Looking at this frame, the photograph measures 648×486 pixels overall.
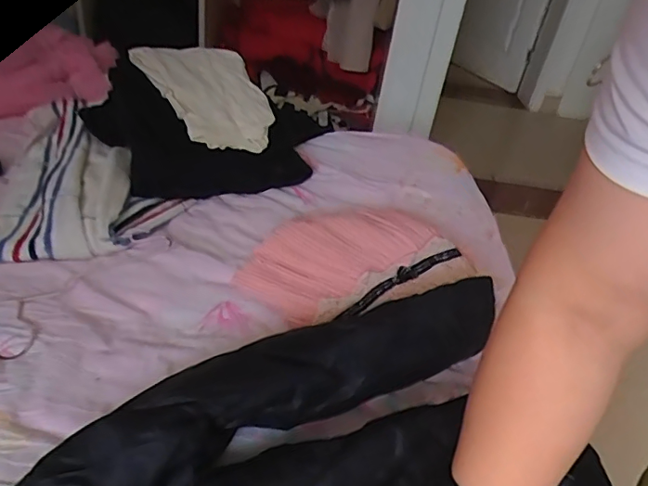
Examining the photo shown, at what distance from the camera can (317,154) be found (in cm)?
106.9

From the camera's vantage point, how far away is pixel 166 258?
76.1 centimetres

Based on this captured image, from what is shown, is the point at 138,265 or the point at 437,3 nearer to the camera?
the point at 138,265

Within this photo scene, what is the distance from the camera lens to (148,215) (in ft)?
2.61

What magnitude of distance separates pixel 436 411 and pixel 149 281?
41.9 centimetres

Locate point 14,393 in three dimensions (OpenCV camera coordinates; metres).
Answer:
(-0.323, 0.157, 0.544)

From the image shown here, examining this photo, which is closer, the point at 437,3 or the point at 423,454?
the point at 423,454

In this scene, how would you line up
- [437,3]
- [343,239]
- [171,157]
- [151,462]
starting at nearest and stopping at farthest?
1. [151,462]
2. [343,239]
3. [171,157]
4. [437,3]

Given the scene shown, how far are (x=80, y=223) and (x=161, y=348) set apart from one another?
0.726ft

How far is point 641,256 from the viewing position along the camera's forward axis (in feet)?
0.88

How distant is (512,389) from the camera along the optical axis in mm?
328

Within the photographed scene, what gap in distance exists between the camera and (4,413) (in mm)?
526

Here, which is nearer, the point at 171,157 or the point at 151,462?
the point at 151,462

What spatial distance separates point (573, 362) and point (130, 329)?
519 millimetres

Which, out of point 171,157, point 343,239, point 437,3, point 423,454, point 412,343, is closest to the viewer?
point 423,454

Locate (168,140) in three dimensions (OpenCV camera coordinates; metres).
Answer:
(-0.254, -0.168, 0.853)

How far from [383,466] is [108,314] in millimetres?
395

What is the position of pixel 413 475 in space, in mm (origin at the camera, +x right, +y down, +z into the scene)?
(86, 222, 498)

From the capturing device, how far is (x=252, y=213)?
88.4 centimetres

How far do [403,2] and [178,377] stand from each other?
1453 mm

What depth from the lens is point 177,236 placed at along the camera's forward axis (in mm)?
803

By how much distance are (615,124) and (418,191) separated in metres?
0.78

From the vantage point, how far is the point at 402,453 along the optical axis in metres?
0.51
